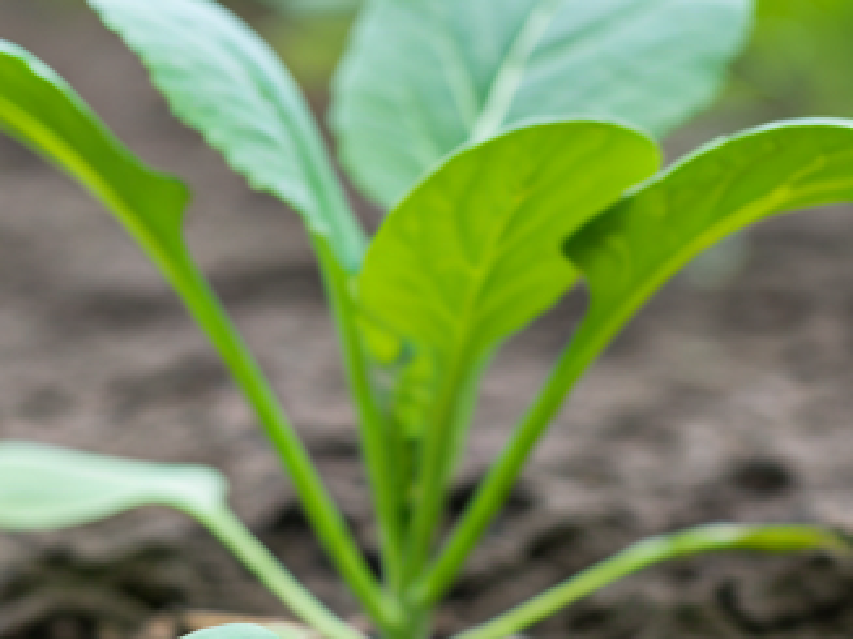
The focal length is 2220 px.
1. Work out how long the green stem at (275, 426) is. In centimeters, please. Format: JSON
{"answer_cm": 6.8}
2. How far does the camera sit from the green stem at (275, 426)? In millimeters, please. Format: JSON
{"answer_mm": 343}
